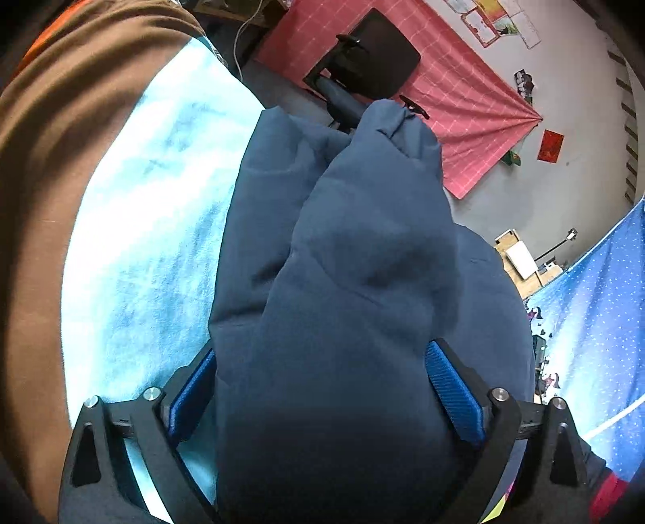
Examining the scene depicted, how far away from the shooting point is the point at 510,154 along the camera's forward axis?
138.0 centimetres

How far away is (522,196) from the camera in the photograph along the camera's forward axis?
5.629 ft

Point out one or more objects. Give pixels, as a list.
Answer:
- striped bedspread [133, 225]
- navy jacket [355, 290]

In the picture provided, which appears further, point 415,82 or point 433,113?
point 433,113

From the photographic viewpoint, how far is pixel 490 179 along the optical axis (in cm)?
164.3

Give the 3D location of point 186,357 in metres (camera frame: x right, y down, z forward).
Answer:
(-0.064, 0.041, 0.099)

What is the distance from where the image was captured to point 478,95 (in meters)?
1.08

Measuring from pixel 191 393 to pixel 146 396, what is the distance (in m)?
0.02

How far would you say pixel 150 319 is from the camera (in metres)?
0.09

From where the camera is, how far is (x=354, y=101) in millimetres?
915

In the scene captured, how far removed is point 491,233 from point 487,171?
769 millimetres

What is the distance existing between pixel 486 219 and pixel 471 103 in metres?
1.20

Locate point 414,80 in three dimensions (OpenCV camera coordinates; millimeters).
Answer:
(557, -1144, 1084)

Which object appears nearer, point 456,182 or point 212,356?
point 212,356

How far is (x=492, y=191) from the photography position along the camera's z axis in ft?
5.69

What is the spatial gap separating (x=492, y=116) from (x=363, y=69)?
1033 millimetres

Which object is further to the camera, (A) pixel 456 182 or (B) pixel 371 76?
(A) pixel 456 182

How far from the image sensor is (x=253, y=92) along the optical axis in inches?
46.69
